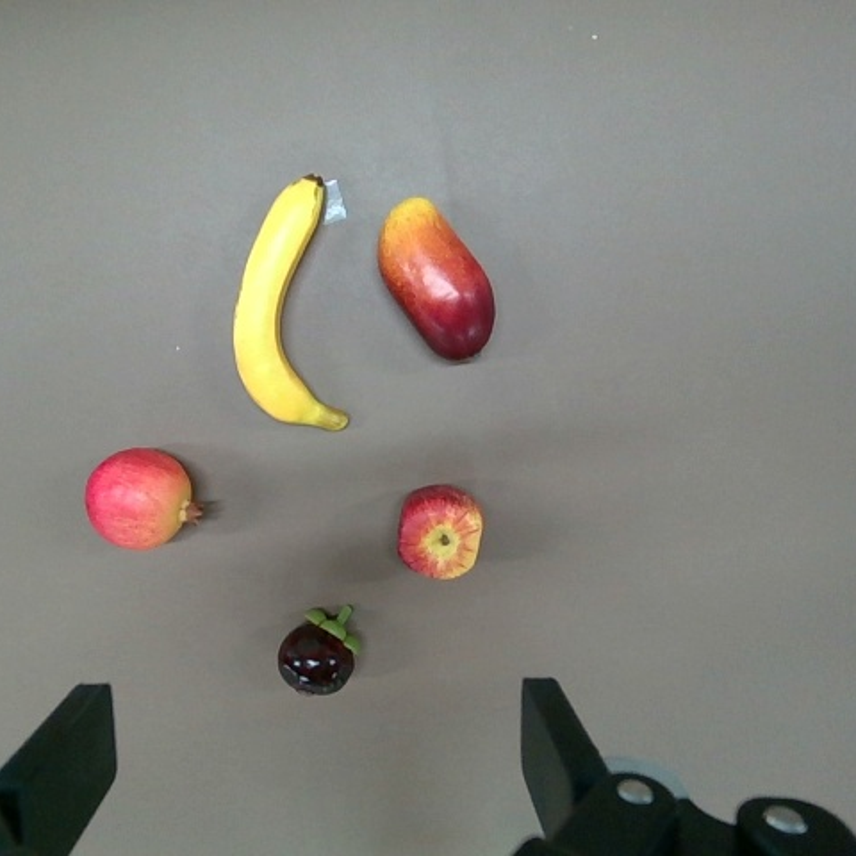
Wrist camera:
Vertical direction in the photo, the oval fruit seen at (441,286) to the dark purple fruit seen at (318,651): down.
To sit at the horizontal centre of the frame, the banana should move right.
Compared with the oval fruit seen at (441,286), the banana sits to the left in the photo.
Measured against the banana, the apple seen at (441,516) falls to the right in the image.
